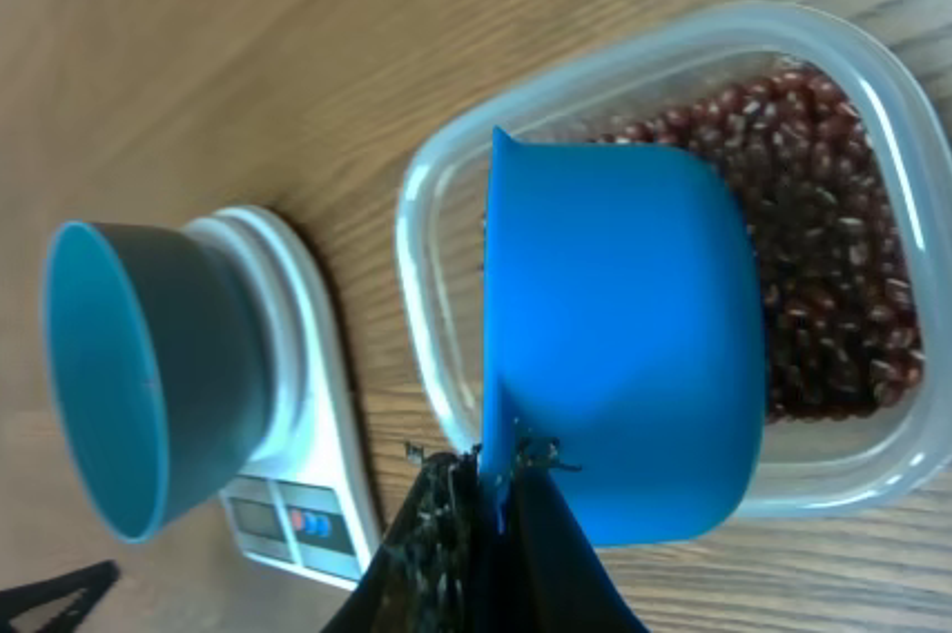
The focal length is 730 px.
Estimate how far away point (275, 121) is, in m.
0.421
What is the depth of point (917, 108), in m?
0.137
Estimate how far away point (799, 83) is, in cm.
17.7
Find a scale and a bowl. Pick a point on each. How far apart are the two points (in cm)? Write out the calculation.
Scale: at (299, 507), depth ≈ 41.0 cm
Bowl: at (150, 330), depth ≈ 31.6 cm
Gap in the image plane ≈ 12.0 cm
Depth gap = 41.0 - 31.6 = 9.4 cm
Total distance = √(gap in the image plane² + depth gap²) = √(12.0² + 9.4²) = 15.2 cm
